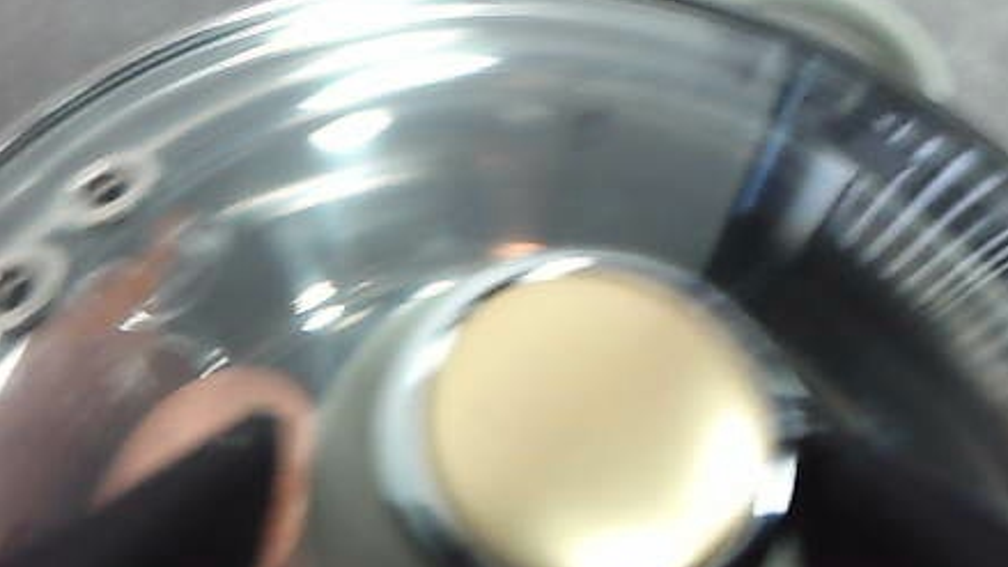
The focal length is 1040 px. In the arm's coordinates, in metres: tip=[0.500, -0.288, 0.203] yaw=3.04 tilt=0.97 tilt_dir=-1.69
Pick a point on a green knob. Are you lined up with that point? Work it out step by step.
Green knob: at (605, 441)
Where the gripper would land if it went straight down: (526, 436)
Offset right in the image ~ 0.009 m
Offset up in the image ~ -0.007 m
Image right, in the arm's axes = (cos(yaw), sin(yaw)) = (cos(3.04), sin(3.04)) = (-0.995, 0.101)
Image up, in the arm's axes = (-sin(yaw), cos(yaw)) = (-0.101, -0.995)
Move = offset right * image right + offset up * image up = 0.009 * (-0.995, 0.101) + (-0.007) * (-0.101, -0.995) = (-0.008, 0.008) m
Goal = tip + move = (0.500, -0.288) + (-0.008, 0.008) = (0.492, -0.280) m
Distance to move = sqrt((-0.008)**2 + 0.008**2) = 0.011 m
Lined up (within 0.02 m)? 0.011 < 0.02, so yes
